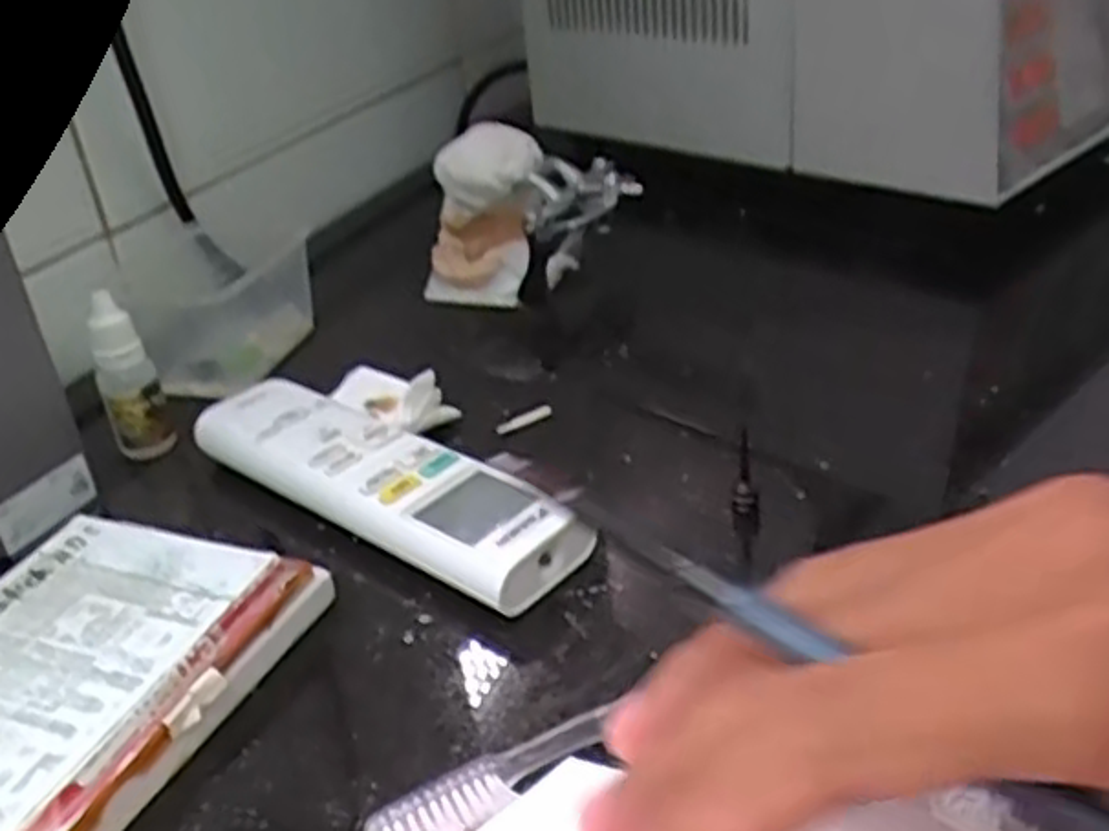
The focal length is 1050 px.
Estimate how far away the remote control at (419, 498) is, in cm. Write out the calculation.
Edge pixels: (223, 399), (563, 581)
Real size across the line of sight ≈ 14.1 cm
Size in pixels = √((563 − 223)² + (581 − 399)²) = 386 px
Distance from the camera = focal length × real size / size in pixels = 1050 × 14.1 / 386 = 38.4 cm
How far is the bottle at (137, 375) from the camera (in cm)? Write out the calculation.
Edge pixels: (97, 289), (154, 458)
Real size across the line of sight ≈ 7.8 cm
Size in pixels = √((154 − 97)² + (458 − 289)²) = 178 px
Distance from the camera = focal length × real size / size in pixels = 1050 × 7.8 / 178 = 46.0 cm
